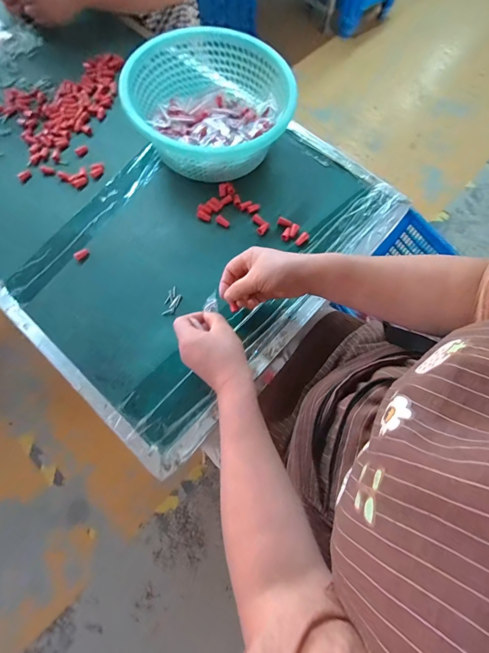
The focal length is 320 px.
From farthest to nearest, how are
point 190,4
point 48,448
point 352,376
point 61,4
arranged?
point 48,448
point 190,4
point 61,4
point 352,376

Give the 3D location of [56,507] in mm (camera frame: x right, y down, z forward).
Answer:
(-643, 620, 1094)

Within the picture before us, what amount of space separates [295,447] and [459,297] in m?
0.26

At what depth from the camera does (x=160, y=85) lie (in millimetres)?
580

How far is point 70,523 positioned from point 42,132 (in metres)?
1.16

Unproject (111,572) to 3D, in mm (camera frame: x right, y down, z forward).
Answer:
(-428, 789, 1024)

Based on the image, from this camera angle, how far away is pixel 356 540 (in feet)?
0.66

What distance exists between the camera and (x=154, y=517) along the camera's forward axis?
42.68 inches

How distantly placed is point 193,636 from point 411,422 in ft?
3.73

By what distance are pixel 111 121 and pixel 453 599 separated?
81.3 cm

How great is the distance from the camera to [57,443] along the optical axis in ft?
3.67

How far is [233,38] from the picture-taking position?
0.56 m

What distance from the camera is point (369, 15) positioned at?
81.06 inches

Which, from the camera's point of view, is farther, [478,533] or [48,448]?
[48,448]

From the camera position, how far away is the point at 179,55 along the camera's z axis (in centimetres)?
56.5

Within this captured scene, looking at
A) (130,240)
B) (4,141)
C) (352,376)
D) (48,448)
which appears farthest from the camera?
(48,448)

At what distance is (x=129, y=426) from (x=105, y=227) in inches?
13.22

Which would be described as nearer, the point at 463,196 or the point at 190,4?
the point at 190,4

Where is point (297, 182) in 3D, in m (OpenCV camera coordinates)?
(0.100, -0.270, 0.598)

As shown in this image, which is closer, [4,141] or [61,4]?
[4,141]

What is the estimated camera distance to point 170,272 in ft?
1.71

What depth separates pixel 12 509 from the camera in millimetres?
1097

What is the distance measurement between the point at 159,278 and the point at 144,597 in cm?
104.8
